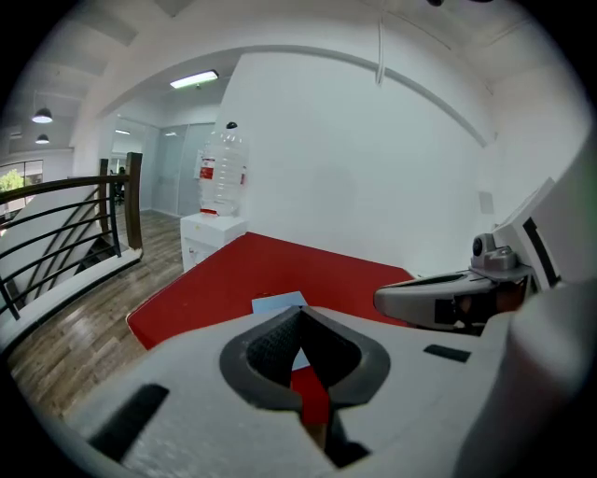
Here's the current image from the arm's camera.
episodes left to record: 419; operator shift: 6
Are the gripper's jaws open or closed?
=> The gripper is open.
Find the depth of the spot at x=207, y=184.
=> From the viewpoint of this photo, the spot at x=207, y=184 is 0.626 m away.
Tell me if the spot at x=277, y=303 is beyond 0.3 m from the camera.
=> Yes.
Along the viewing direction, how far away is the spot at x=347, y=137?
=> The camera depth at the spot at x=347, y=137 is 0.731 m.
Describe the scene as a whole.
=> A wide fisheye view shows a gripper over a red surface in a bright indoor space with white walls. A large clear water bottle sits on a white stand in the background, near a railing with dark bars. The floor looks like wood, and lights are fixed to the ceiling.
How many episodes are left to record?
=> There are 419 episodes left to record.
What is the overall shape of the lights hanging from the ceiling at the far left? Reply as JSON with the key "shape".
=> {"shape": "dome"}
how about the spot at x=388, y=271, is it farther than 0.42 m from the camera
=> Yes.
